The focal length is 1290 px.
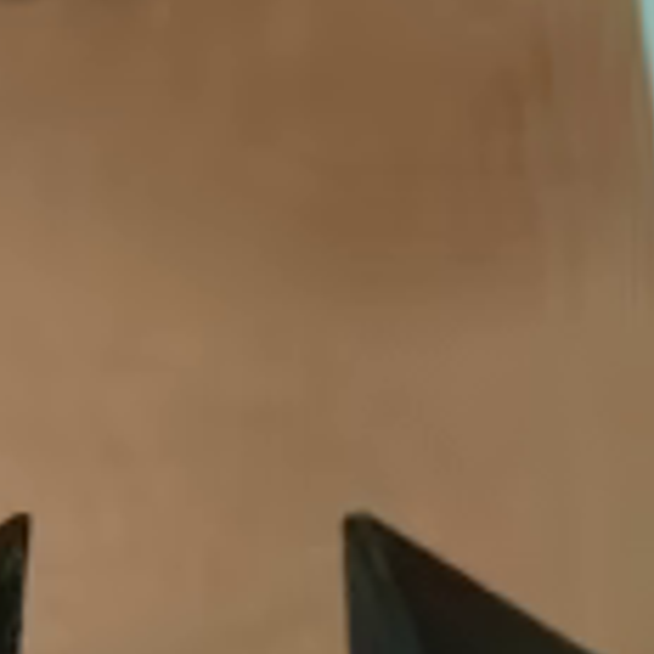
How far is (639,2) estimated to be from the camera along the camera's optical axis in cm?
20.8

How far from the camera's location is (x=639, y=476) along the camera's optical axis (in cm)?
22.4

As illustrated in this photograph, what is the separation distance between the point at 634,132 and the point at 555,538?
70mm

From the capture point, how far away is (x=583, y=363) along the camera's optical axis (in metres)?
0.222

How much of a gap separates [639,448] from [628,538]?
0.016 m

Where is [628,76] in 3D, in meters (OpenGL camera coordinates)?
(0.047, 0.040, -0.211)

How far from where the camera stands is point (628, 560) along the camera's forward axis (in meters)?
0.227

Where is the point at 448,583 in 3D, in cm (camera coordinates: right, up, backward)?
(1.5, -3.3, -16.8)

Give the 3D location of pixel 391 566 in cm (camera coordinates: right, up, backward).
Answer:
(0.8, -3.2, -17.3)

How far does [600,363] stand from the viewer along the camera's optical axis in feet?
0.727

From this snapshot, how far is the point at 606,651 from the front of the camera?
22.9 centimetres

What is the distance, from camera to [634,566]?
22.7 cm

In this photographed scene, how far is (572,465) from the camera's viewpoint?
0.741 feet

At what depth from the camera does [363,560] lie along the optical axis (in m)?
0.179
